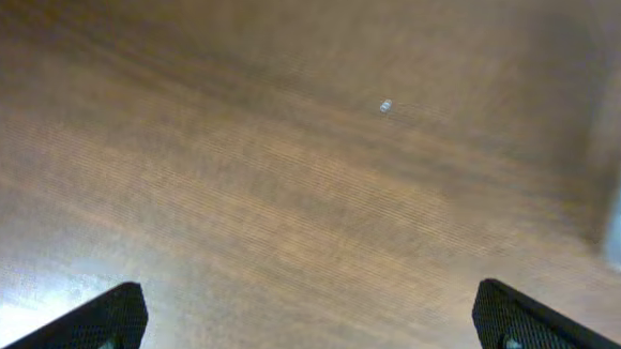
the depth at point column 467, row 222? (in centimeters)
22.5
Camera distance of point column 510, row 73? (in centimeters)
24.0
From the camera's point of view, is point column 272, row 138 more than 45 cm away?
no
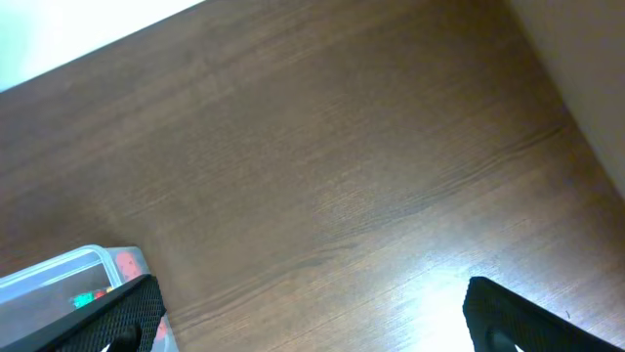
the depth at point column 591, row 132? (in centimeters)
45.2
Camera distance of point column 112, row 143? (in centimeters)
44.9
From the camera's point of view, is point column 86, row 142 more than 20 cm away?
yes
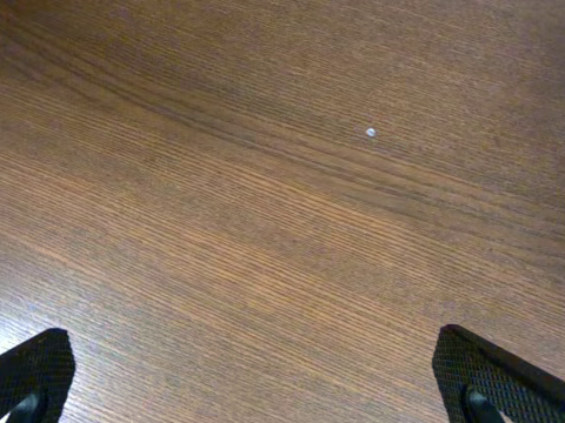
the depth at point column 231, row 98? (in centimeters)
24.4
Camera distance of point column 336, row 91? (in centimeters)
24.3
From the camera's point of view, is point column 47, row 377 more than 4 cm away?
yes
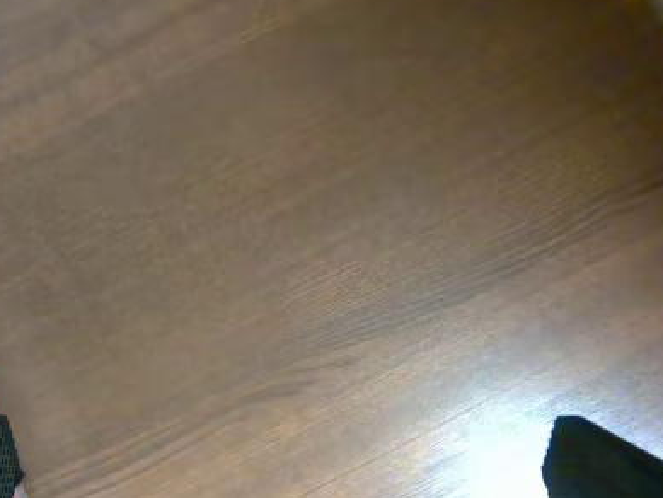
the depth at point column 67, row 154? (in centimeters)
43.2
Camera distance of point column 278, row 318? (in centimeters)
44.0
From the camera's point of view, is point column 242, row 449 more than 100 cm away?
no
